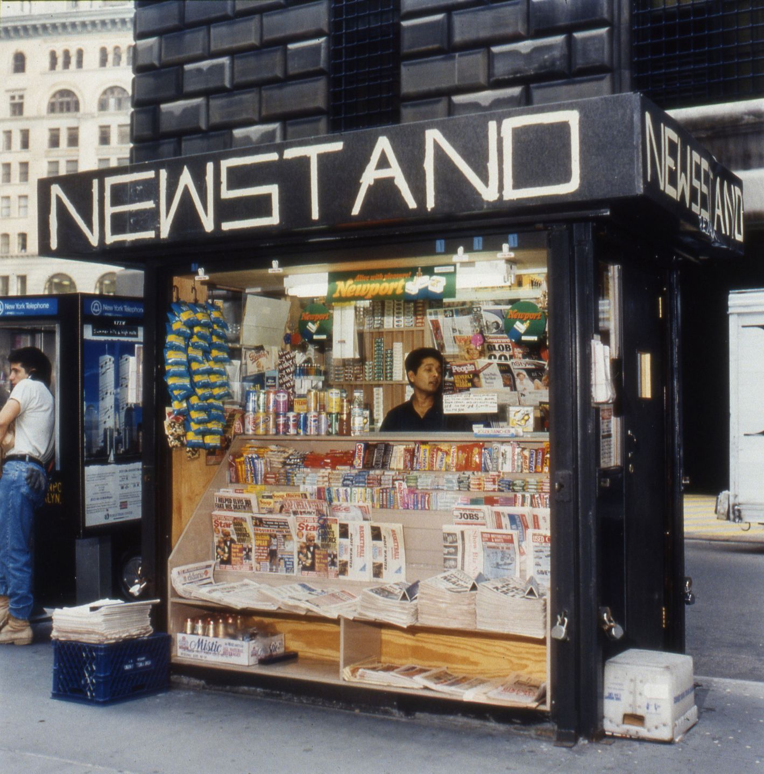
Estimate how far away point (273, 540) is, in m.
5.836
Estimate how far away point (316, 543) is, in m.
5.684
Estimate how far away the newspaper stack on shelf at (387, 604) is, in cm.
504.3
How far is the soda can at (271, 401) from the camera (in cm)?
622.7
